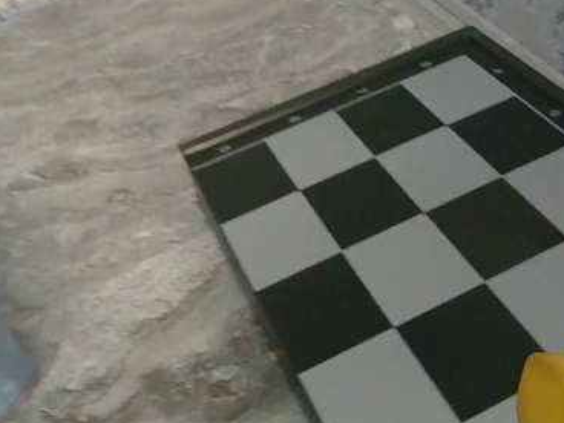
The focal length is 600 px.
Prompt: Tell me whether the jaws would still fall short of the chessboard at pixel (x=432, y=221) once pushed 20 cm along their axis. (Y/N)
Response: N

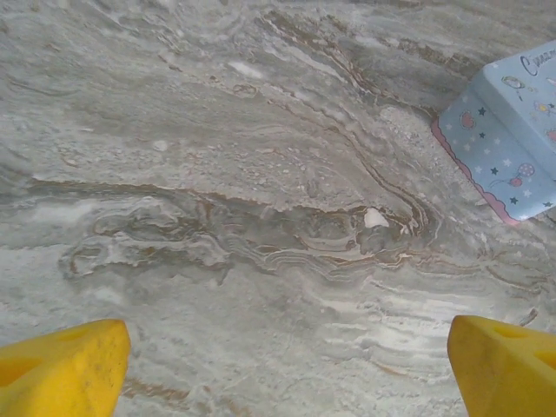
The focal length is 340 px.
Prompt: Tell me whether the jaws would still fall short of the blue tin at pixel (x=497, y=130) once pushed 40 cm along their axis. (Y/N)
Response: N

